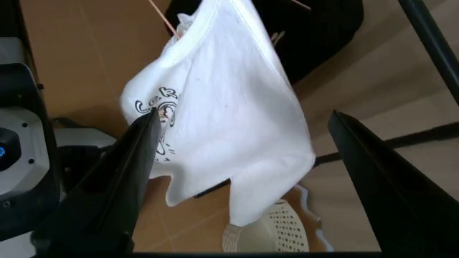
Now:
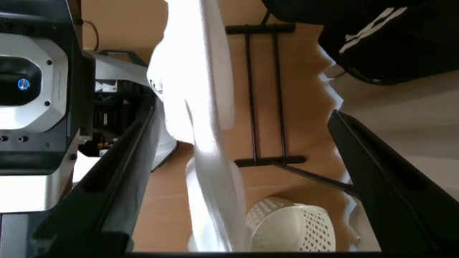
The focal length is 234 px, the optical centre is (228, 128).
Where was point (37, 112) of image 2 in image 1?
[22, 172]
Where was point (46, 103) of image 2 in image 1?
[31, 161]
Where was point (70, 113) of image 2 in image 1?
[54, 166]
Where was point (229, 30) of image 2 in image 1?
hidden
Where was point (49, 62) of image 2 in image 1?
[24, 125]
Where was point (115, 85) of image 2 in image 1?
hidden
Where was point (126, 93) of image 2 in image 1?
[66, 159]
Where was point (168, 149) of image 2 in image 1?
hidden
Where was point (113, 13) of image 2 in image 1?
hidden
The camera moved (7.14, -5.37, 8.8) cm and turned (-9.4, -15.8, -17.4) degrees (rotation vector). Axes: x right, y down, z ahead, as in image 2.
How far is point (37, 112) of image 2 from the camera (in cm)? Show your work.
Match in image 1: (22, 172)
Lens distortion: too large to triangulate
Depth ≈ 33.2 cm
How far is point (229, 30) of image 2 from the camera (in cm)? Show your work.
Match in image 1: hidden, so can't triangulate
Depth ≈ 125.6 cm
